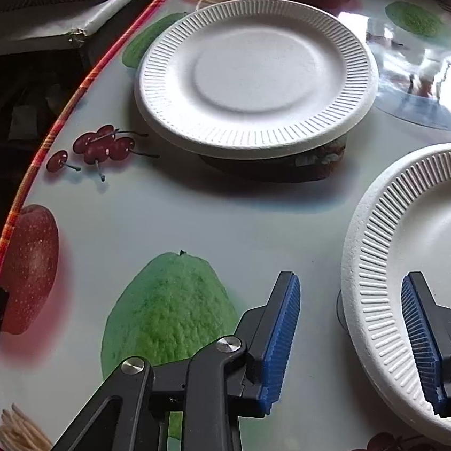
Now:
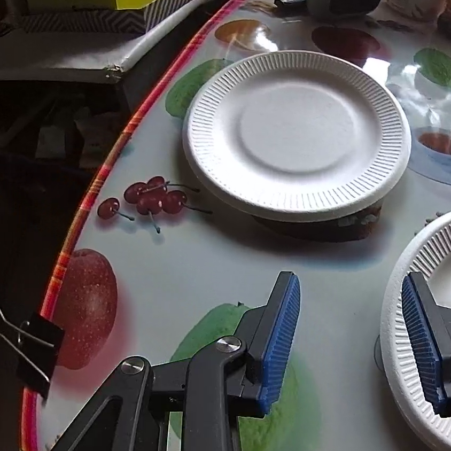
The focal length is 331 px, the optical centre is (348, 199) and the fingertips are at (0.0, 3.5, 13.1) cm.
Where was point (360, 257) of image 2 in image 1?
[319, 198]
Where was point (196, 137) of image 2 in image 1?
[148, 82]
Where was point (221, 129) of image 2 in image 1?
[175, 74]
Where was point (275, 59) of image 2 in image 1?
[236, 7]
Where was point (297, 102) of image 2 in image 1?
[257, 46]
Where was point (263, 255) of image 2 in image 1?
[210, 198]
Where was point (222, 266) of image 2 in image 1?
[166, 212]
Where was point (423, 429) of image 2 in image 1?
[397, 400]
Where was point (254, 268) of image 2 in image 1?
[200, 212]
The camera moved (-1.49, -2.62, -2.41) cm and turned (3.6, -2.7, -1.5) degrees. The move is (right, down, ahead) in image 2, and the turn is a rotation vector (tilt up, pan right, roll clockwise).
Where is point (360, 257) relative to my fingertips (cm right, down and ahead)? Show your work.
Same point in image 1: (319, 198)
Lens distortion: small
Without the rotation = (319, 198) rotated by (-3.6, 2.7, 1.5) degrees = (334, 218)
Disparity in y = 218 - 257 = -39 px
Pixels from centre = 218 - 199 = 19 px
Depth = (focal length × move down - pixels from centre × move ahead) / disparity = (331 × (-2.62) - 19 × (-2.41)) / (-39) = (-867.22 - (-45.79)) / (-39) = -821.43 / (-39) = 21.1 cm
Right of the camera = (x - centre x) × depth / focal length = (360 - 348) × 21.1 / 331 = 0.8 cm
Down from the camera = (y - centre y) × depth / focal length = (257 - 199) × 21.1 / 331 = 3.7 cm
Offset = (right, down, depth) - fingertips = (0.8, 3.7, 21.1) - (0.0, 3.5, 13.1) = (0.8, 0.2, 8.0) cm
Between the fingers? no
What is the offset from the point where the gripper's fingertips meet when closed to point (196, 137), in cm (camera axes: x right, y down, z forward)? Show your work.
Same point in image 1: (148, 82)
Lens distortion: too large to triangulate
Depth by eye ≈ 22.0 cm
Right of the camera ≈ -11.1 cm
Down from the camera ≈ -4.5 cm
Offset = (right, down, depth) - fingertips = (-11.1, -4.5, 22.0) - (0.0, 3.5, 13.1) = (-11.1, -8.0, 8.9) cm
Between the fingers? no
